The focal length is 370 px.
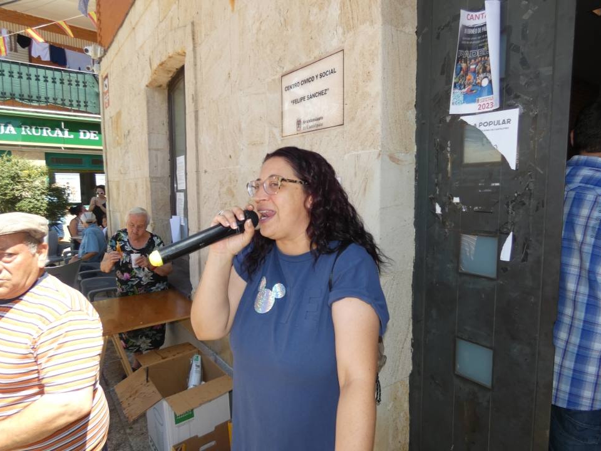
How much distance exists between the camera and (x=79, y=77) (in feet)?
40.2

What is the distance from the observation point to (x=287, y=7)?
90.5 inches

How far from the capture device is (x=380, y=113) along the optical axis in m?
1.76

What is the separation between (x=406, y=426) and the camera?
207 centimetres

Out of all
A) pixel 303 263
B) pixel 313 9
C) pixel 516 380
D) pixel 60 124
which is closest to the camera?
pixel 303 263

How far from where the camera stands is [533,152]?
1458 mm

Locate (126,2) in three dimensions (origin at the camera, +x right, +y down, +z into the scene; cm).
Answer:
(-250, -321, 527)

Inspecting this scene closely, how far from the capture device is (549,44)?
4.59 ft

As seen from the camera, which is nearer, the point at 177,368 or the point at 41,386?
the point at 41,386

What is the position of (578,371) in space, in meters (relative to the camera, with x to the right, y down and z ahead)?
(1.10, 0.58, 1.46)

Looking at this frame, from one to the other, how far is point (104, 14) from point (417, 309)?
24.4 feet

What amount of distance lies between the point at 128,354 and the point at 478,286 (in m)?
3.93

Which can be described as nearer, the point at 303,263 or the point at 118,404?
the point at 303,263

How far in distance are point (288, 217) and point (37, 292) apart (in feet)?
3.69

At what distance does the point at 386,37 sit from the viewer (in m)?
1.75

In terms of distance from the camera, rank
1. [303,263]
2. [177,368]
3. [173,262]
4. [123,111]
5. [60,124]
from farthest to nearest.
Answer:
1. [60,124]
2. [123,111]
3. [173,262]
4. [177,368]
5. [303,263]

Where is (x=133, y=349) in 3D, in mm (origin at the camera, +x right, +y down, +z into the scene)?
(-1693, 1254, 3718)

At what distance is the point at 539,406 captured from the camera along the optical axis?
59.6 inches

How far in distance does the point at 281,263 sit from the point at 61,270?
3.74m

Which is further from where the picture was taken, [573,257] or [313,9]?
[313,9]

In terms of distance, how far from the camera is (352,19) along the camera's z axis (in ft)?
6.14

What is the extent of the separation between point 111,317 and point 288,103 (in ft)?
7.76

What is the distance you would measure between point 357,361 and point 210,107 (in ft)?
9.30
